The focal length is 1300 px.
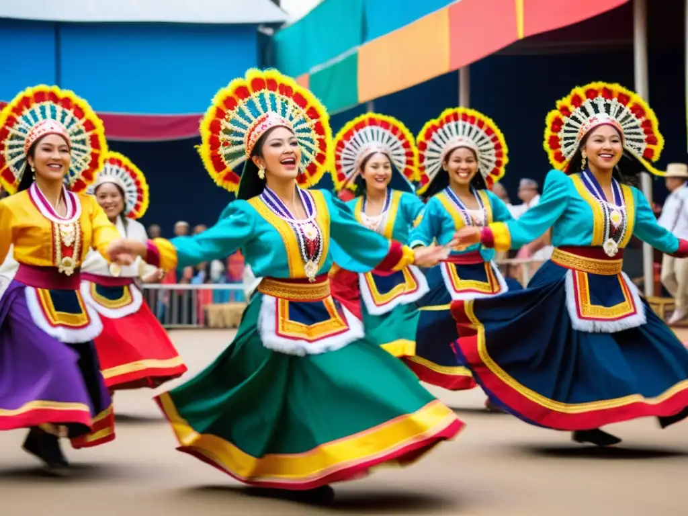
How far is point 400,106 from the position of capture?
19.3 meters

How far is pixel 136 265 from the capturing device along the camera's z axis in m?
8.30

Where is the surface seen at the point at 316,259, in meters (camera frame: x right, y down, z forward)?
(-0.11, 0.00, 5.21)

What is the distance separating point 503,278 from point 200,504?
147 inches

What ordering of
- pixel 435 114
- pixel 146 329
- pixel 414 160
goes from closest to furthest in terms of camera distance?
pixel 146 329
pixel 414 160
pixel 435 114

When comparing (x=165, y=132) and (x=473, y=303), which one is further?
(x=165, y=132)

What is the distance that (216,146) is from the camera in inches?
220

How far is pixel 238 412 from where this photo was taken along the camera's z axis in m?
5.12

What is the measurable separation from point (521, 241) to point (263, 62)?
17.1 m

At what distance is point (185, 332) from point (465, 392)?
842 centimetres

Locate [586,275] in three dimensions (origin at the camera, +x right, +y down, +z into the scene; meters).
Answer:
(1.19, 0.08, 6.40)

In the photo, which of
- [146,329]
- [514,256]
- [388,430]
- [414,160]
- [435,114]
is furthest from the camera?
[435,114]

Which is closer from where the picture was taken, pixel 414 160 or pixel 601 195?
pixel 601 195

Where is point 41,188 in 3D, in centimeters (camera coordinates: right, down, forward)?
(-140, -32, 601)

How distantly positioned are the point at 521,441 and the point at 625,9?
28.2 ft

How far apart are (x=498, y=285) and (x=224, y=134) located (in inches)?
119

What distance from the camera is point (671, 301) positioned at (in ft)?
42.7

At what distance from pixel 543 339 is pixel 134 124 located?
1551cm

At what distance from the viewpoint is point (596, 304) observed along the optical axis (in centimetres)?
632

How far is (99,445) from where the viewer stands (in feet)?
21.1

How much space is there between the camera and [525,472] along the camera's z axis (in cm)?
564

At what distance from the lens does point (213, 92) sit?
21.6 metres

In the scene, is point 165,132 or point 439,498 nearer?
point 439,498
